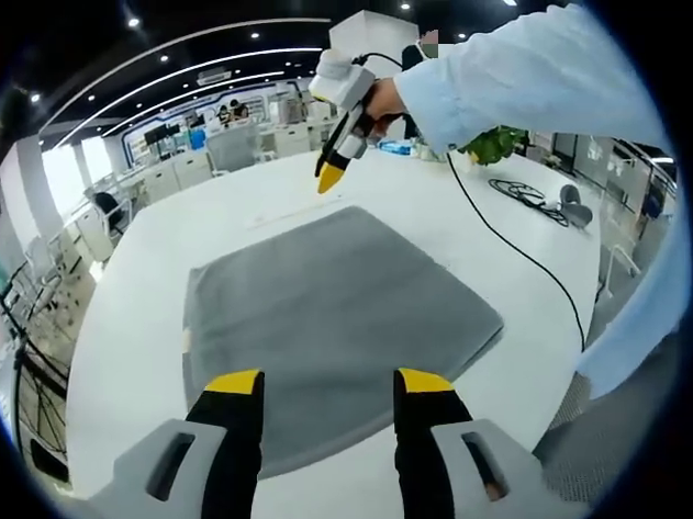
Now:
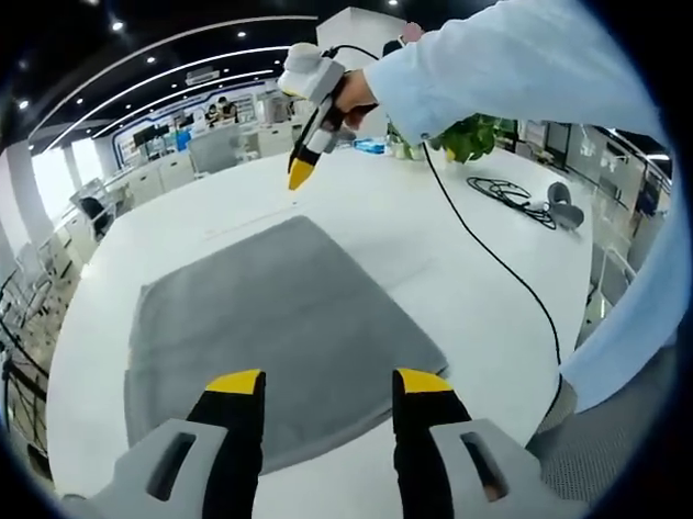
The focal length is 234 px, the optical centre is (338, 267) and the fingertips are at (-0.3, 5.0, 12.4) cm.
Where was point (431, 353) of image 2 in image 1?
[488, 325]
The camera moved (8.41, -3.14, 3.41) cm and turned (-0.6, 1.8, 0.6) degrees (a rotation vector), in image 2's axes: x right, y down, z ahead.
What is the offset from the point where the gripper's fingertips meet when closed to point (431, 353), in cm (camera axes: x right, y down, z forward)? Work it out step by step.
Same point in image 1: (488, 325)
Lens distortion: too large to triangulate
Depth by eye ≈ 21.9 cm
Right of the camera ≈ 9.7 cm
Down from the camera ≈ 9.0 cm
Offset = (right, down, depth) - fingertips = (9.7, 9.0, 21.9) - (-0.3, 5.0, 12.4) = (10.0, 4.0, 9.5) cm
If I closed now, would that point be between the fingertips? no
